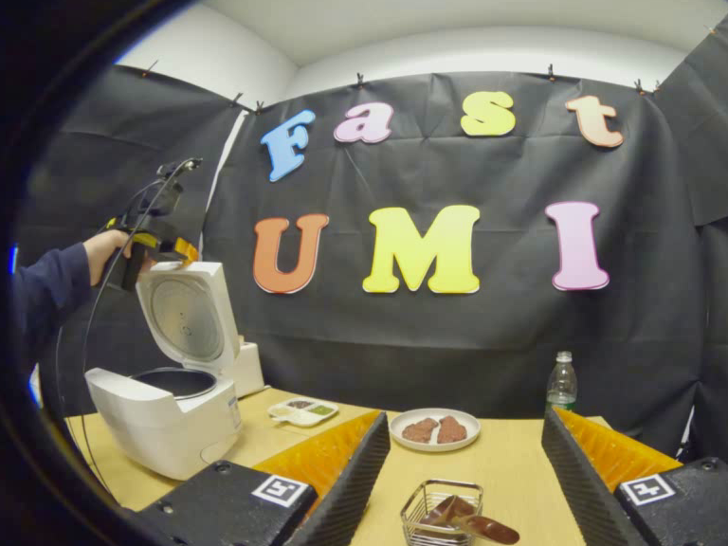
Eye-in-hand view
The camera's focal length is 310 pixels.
[request] The bottle at x=560, y=385 vs point x=524, y=464: is the first one nearer the camera?
[a] No
[b] Yes
[reply] a
[request] Does the table at x=518, y=489 lie farther from the camera than the plate at x=434, y=428?
[a] Yes
[b] No
[reply] b
[request] i need the depth for point x=576, y=246
[a] 0.696 metres
[b] 0.450 metres
[c] 1.076 metres
[reply] a
[request] How far is point x=459, y=300 from me, looking through this camera?
[a] 1.894 metres
[b] 1.259 metres
[c] 2.850 metres
[d] 0.836 metres
[reply] d
[request] Identify whichever of point x=226, y=428 and point x=633, y=230 lies farther from the camera.
[a] point x=226, y=428
[b] point x=633, y=230
[reply] b
[request] What distance is point x=450, y=497 from the camera at?
[a] 0.256 metres
[b] 0.168 metres
[reply] a
[request] Length of the straight line joining the bottle at x=560, y=385 and the table at x=518, y=489?
[a] 0.450 metres
[b] 0.254 metres
[reply] b
